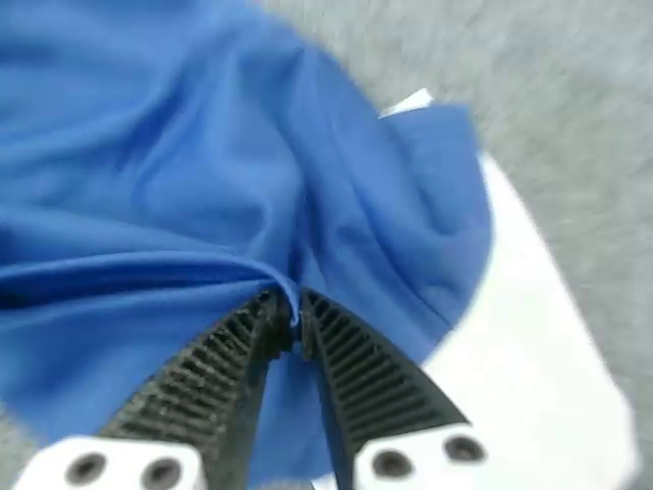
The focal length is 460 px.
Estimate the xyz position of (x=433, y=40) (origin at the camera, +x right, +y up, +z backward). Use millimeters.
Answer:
(52, 92, -217)

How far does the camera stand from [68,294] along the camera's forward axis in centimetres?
15.3

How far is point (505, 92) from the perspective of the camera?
0.217m

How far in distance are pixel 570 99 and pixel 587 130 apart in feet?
0.054

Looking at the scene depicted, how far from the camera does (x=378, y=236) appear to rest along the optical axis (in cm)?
17.4

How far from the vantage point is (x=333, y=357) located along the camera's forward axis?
0.104 metres

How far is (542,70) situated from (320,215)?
0.134 m

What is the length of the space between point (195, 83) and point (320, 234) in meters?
0.075

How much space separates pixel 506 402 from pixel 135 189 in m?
0.172

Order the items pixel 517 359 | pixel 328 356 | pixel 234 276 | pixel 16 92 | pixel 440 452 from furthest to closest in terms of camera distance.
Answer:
pixel 517 359, pixel 16 92, pixel 234 276, pixel 328 356, pixel 440 452

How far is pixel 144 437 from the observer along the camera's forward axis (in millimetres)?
81

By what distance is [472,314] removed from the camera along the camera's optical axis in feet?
0.653

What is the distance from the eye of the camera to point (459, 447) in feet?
0.253

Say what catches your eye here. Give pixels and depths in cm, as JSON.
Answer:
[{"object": "white shirt", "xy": [531, 338], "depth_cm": 20.2}]

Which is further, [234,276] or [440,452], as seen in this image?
[234,276]

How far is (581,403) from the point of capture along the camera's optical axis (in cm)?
20.0

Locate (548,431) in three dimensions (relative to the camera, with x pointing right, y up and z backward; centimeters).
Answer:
(9.6, -8.2, -19.7)

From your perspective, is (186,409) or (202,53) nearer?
(186,409)
